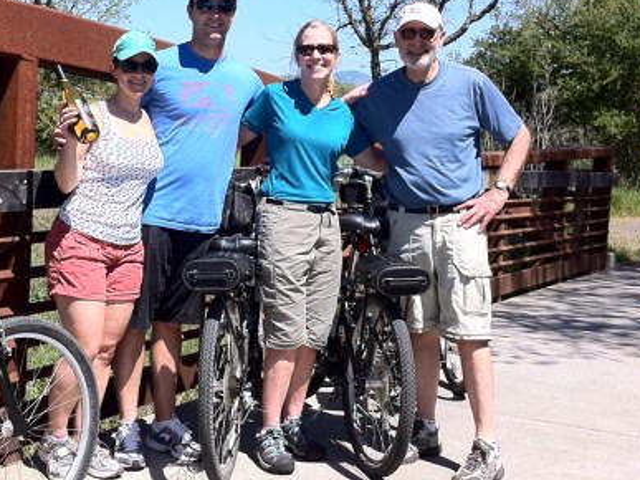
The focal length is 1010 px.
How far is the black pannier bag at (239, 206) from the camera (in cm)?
437.9
